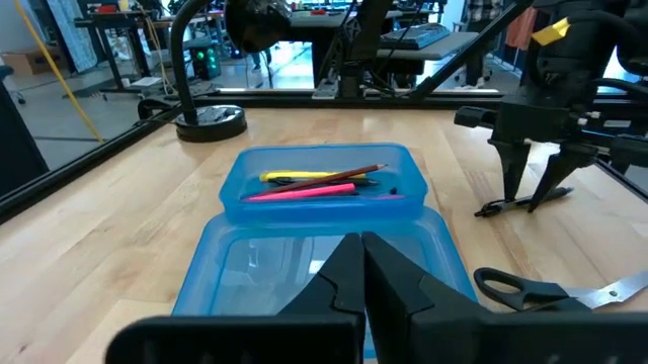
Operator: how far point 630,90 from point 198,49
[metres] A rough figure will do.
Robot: 4.36
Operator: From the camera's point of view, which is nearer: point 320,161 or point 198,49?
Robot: point 320,161
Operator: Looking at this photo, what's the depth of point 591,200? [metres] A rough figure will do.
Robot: 0.37
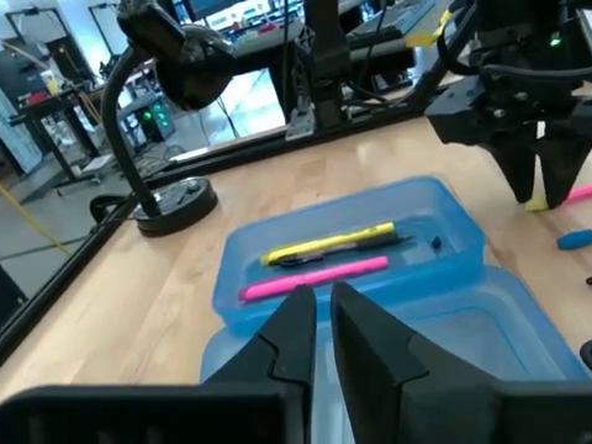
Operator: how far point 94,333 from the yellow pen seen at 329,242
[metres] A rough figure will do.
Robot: 0.27
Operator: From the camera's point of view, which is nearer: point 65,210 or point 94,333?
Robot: point 94,333
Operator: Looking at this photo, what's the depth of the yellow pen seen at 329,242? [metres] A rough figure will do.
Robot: 0.39
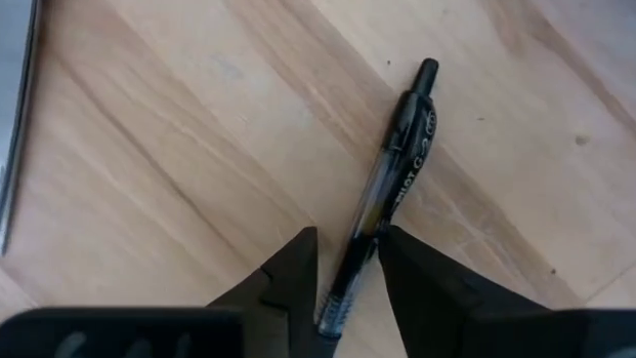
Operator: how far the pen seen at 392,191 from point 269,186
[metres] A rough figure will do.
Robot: 0.04
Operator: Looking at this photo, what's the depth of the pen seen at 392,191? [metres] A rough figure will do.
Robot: 0.10
